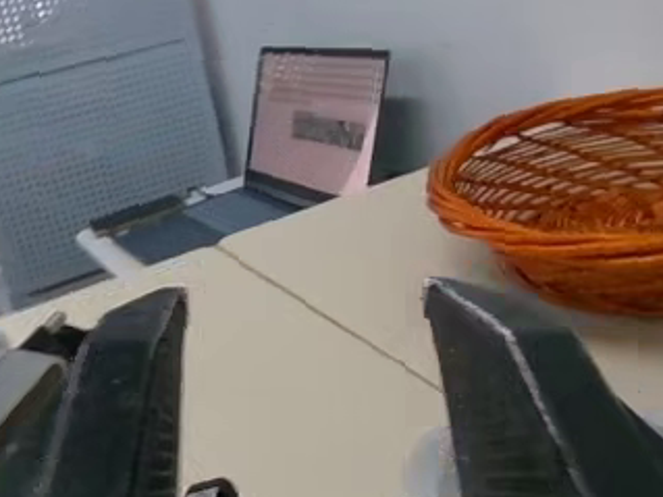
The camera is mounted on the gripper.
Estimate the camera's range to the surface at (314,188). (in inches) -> 45.4 inches
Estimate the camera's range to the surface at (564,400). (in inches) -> 2.8 inches
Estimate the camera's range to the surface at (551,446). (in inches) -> 2.7 inches
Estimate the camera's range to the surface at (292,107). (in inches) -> 48.5 inches
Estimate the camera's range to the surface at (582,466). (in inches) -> 2.6 inches
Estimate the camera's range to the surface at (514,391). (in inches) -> 3.0 inches
